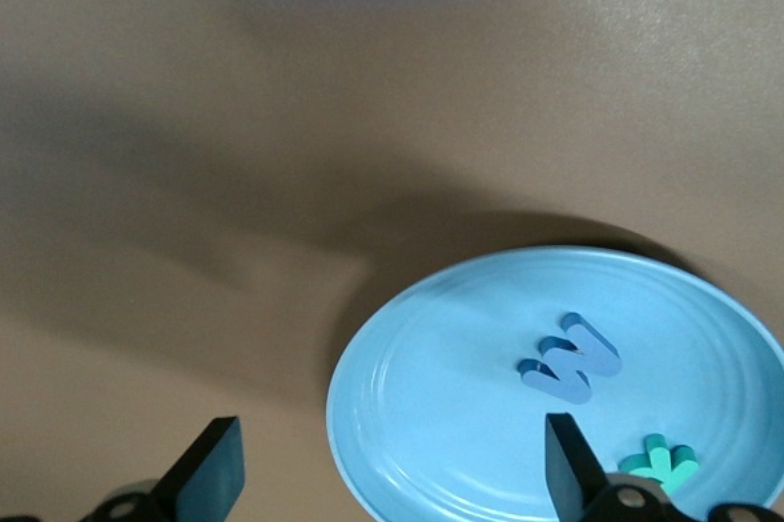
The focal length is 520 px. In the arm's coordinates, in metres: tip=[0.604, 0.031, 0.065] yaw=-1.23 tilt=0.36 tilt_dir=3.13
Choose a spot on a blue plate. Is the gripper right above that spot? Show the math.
Blue plate: pixel (435, 424)
Spot straight below the gripper: (419, 315)
Gap right in the image ≈ 0.006 m
Gap up in the image ≈ -0.066 m
Image right, in the arm's axes = (cos(yaw), sin(yaw)) = (cos(-1.23), sin(-1.23)) = (0.334, -0.942)
Image up, in the arm's axes = (-sin(yaw), cos(yaw)) = (0.942, 0.334)
Move = gap right × image right + gap up × image up = 0.006 × (0.334, -0.942) + (-0.066) × (0.942, 0.334) = (-0.060, -0.028) m
New position = tip + move = (0.604, 0.031) + (-0.060, -0.028) = (0.544, 0.003) m
Length of the move = √((-0.060)² + (-0.028)²) = 0.066 m
Lined up (within 0.02 m)? 0.066 ≥ 0.02, so no
